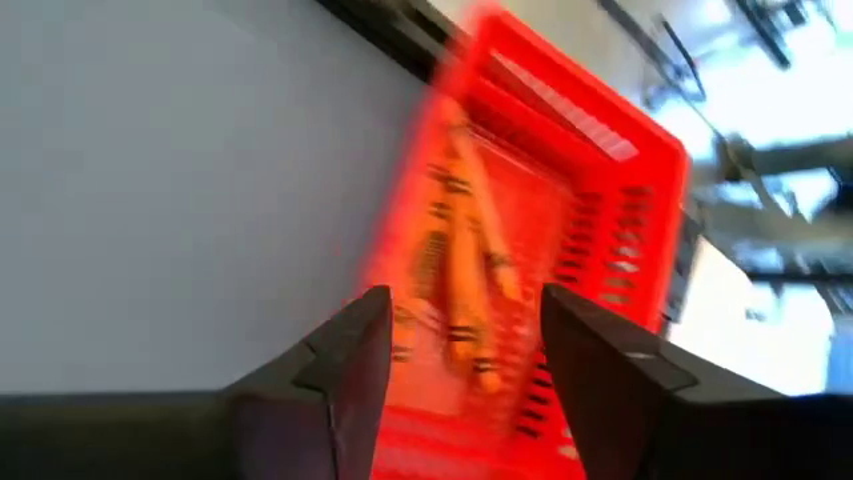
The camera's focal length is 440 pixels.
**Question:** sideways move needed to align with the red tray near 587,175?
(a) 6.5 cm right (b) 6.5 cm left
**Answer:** a

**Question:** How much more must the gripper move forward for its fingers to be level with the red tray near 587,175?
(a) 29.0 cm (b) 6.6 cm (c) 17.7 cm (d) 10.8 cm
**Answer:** d

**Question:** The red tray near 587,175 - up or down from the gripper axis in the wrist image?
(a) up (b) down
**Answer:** a

